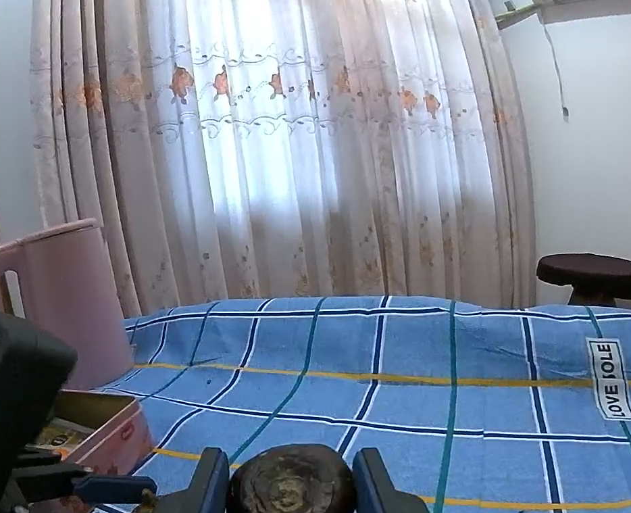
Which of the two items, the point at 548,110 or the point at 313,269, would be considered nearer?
the point at 313,269

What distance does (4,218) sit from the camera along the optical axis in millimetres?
931

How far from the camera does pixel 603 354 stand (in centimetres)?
31.3

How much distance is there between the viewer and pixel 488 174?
2005 mm

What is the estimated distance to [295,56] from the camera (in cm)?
139.0

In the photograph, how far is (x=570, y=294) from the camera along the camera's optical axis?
193.7cm

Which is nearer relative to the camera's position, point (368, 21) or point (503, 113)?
point (368, 21)

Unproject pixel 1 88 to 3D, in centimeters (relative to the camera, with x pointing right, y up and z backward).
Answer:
(-87.1, 55.7, -88.4)

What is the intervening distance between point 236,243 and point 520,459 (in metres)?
1.14

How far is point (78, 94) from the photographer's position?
953 millimetres

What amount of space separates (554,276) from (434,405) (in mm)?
1785

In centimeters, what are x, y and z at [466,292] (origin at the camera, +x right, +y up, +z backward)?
(76.5, -15.9, -200.8)

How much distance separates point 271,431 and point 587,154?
8.157 ft

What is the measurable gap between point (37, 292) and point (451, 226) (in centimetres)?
176.7

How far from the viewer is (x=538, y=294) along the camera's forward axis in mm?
2263

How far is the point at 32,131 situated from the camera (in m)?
0.89

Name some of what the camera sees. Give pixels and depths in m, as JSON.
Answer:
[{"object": "tin", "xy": [107, 428], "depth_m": 0.263}, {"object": "pink jug", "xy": [60, 292], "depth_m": 0.445}, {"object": "dark round fruit", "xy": [291, 499], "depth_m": 0.096}, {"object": "dark stool", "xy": [592, 276], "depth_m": 1.630}]

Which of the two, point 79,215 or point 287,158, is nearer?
point 79,215
